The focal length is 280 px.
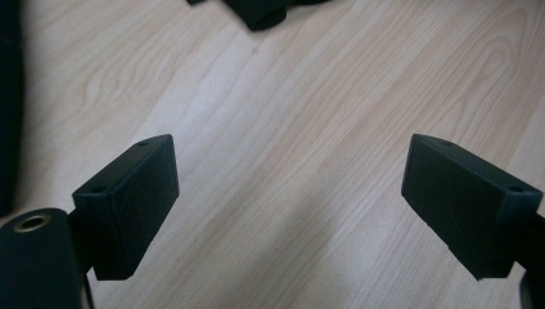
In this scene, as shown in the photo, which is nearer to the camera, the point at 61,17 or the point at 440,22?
the point at 61,17

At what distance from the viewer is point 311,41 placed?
17.3 centimetres

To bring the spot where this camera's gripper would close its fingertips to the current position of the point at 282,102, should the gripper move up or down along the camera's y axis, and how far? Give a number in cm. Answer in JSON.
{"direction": "up", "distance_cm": 3.1}

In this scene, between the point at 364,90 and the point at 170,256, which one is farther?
the point at 364,90

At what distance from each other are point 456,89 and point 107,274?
0.653 feet

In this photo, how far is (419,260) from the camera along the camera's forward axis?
0.432 feet

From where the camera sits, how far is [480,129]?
16.2 centimetres

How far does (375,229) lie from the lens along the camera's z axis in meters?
0.135

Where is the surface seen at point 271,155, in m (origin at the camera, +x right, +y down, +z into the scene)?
(0.000, 0.000, 0.143)

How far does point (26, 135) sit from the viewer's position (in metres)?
0.134

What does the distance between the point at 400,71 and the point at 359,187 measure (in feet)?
0.270

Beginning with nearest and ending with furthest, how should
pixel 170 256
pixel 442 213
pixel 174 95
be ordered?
pixel 442 213
pixel 170 256
pixel 174 95

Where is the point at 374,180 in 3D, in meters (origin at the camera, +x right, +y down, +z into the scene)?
(0.053, 0.013, 0.144)

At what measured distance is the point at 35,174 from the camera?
5.03 inches

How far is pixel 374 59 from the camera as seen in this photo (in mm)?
173

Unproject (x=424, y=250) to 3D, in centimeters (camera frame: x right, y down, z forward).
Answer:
(7.3, 4.6, 13.3)

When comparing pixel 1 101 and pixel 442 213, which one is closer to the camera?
pixel 442 213

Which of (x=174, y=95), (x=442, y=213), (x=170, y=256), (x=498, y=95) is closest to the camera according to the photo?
(x=442, y=213)

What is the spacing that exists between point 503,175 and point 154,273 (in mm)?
127

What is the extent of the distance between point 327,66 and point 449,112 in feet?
0.254

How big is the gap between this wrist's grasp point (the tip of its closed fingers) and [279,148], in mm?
34

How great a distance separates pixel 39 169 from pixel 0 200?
0.018 metres

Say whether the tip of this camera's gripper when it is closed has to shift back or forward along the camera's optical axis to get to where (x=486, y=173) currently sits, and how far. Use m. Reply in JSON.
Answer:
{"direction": "back", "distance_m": 0.041}

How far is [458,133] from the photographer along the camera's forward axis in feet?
0.524

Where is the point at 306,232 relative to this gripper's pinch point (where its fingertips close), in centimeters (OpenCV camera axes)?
(0.6, 3.4, 2.0)

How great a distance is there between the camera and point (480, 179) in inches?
2.73
